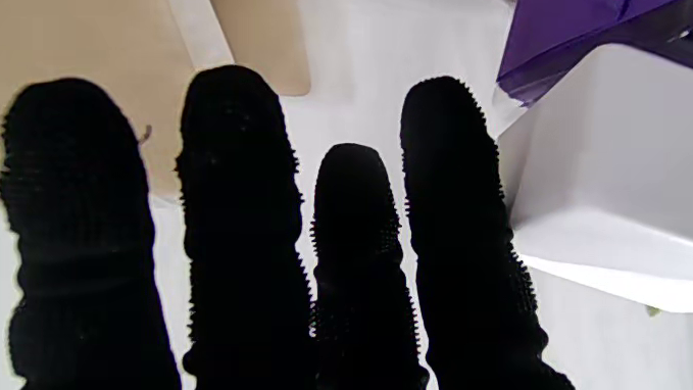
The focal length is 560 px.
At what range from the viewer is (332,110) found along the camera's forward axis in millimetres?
509

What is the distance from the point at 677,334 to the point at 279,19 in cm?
67.6

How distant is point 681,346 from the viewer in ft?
2.497

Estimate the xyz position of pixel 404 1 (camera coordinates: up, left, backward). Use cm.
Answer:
(20.3, -6.1, -57.9)

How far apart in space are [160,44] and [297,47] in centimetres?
12.1

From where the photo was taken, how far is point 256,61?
47.7cm

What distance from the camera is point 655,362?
722mm

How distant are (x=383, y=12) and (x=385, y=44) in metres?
0.034

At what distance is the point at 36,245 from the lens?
0.269 ft

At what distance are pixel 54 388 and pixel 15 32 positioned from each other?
1.273 ft

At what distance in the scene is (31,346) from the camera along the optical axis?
82mm

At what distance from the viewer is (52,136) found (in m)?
0.083

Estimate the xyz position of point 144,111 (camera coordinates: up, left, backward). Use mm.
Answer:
(63, 152, -420)

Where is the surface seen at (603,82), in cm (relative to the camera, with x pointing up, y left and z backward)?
(2.0, -4.6, -10.0)

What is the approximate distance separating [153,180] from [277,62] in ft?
0.506

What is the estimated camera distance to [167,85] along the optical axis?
0.435 metres

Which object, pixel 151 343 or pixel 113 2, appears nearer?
pixel 151 343

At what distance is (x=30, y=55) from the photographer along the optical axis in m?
0.389

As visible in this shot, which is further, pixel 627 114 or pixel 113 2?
pixel 113 2

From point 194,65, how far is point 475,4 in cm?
35.2
